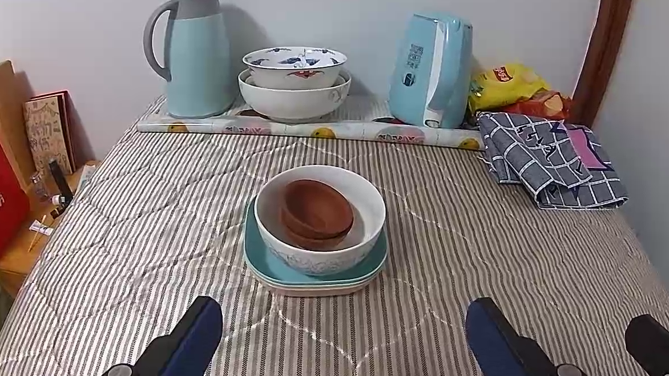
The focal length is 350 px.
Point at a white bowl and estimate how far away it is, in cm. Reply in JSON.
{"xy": [364, 198], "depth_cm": 35.4}
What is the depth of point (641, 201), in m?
0.541
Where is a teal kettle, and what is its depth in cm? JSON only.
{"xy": [199, 69], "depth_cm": 52.6}
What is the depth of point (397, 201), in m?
0.456
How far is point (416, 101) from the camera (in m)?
0.572
